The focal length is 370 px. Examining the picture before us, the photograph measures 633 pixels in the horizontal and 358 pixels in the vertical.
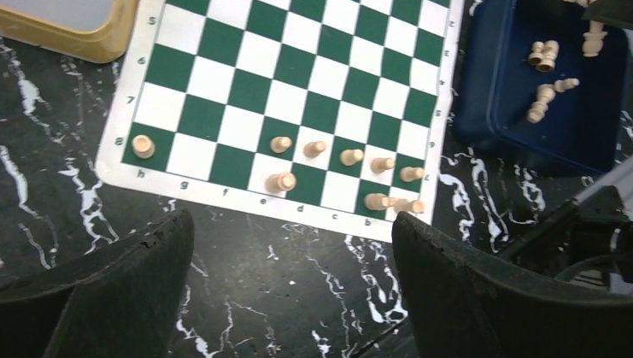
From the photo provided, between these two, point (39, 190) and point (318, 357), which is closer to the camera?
point (39, 190)

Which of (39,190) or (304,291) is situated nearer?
(39,190)

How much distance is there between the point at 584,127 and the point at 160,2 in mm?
513

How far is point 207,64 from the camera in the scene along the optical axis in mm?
334

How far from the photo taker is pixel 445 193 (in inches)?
16.62

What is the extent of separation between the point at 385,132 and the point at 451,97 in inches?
3.78

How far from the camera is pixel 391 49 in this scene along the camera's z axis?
405 mm

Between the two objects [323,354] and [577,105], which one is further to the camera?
[577,105]

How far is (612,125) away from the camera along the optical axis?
447mm

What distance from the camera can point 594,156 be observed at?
458mm

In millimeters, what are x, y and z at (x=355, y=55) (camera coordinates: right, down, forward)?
(41, -130, 388)

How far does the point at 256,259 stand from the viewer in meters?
0.34

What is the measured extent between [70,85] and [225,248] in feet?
0.63

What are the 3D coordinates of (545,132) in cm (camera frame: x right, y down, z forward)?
(29.0, -5.9, 47.9)

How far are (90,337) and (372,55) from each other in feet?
1.24

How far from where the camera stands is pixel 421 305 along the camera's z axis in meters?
0.12

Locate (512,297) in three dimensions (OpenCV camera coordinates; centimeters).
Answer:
(3.5, 2.1, 6.8)

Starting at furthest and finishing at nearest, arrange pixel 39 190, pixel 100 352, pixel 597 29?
1. pixel 597 29
2. pixel 39 190
3. pixel 100 352

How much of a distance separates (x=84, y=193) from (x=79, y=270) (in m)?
0.25

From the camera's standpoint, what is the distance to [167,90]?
1.051 feet

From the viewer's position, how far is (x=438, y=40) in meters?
0.43

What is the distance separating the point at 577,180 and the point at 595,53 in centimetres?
22.0

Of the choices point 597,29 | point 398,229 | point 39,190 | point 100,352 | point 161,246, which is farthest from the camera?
point 597,29
